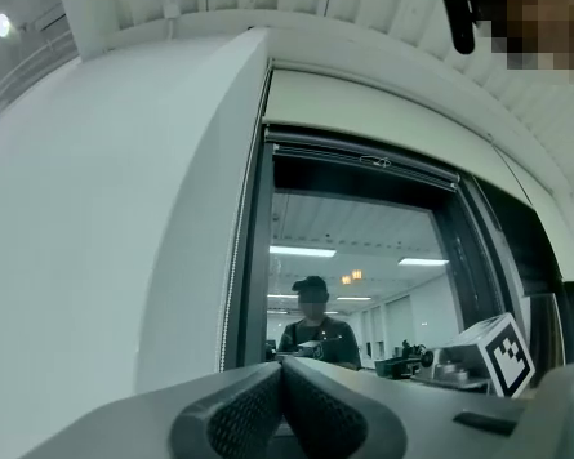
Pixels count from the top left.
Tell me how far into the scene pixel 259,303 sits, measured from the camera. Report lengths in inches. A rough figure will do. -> 14
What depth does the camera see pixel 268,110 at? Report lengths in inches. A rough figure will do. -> 24
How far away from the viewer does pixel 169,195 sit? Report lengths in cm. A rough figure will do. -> 13
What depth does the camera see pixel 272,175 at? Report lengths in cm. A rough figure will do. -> 57
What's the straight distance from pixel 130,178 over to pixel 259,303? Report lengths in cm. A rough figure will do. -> 30
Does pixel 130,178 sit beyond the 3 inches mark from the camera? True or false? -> true
